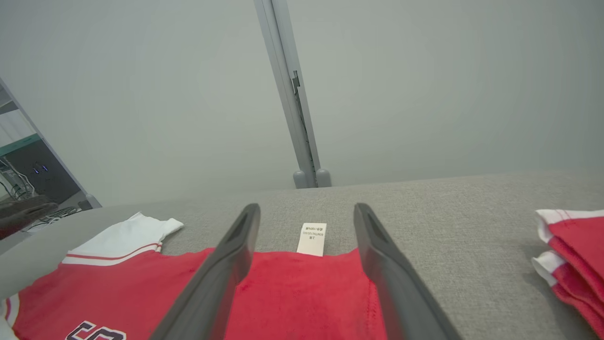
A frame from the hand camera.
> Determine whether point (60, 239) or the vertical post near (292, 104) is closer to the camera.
It's point (60, 239).
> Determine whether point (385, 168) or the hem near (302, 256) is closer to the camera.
It's the hem near (302, 256).
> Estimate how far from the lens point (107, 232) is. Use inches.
Maybe 13.3 inches.
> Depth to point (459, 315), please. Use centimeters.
About 15.3 centimeters from the camera.
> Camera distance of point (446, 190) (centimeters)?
The camera is 28.4 centimeters from point (446, 190).
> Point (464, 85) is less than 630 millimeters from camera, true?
Yep.
